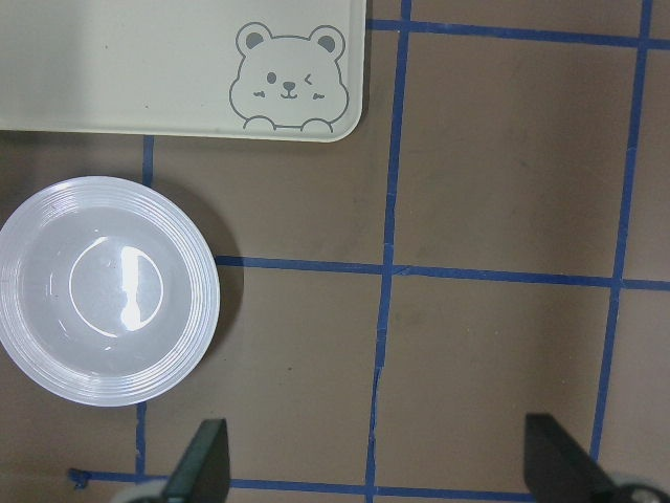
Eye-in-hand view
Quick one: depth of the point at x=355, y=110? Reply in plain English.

The camera is 0.477 metres from the point at x=355, y=110.

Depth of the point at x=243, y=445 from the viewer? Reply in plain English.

About 0.516 metres.

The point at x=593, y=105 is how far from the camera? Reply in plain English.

Estimated at 0.481 metres.

